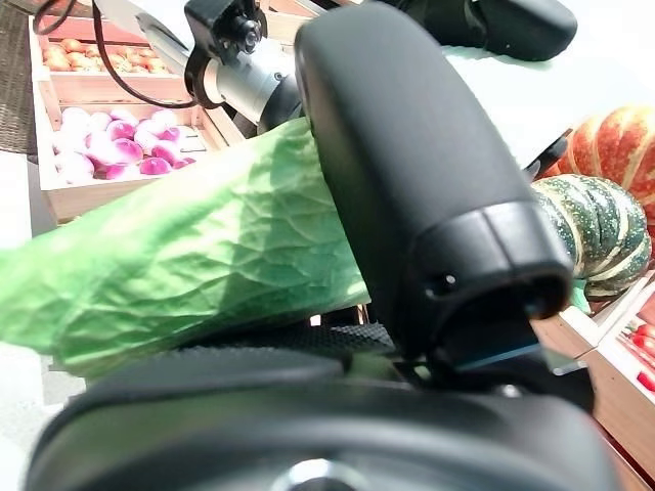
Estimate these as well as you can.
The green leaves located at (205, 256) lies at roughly eighty-six millimetres from the camera.
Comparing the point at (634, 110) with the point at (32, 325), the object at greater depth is the point at (634, 110).
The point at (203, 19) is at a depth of one hundred seventy-six millimetres.
